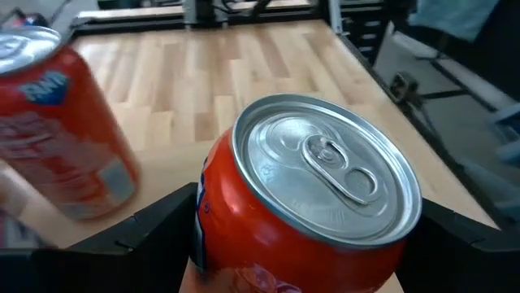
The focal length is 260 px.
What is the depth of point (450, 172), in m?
0.42
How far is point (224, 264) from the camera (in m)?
0.07
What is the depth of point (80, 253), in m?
0.04
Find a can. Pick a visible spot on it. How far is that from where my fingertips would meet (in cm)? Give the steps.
Where the fingertips would meet: pixel (286, 194), depth ~ 11.0 cm
Can: pixel (309, 198), depth ~ 7.2 cm
Forward = object depth - fingertip depth = 7.2 - 11.0 = -3.8 cm
Right of the fingertips ~ 0.3 cm
Down from the fingertips ~ -0.6 cm
Straight-line distance = sqrt(forward**2 + right**2 + down**2) = sqrt((-3.8)**2 + 0.3**2 + (-0.6)**2) = 3.9 cm
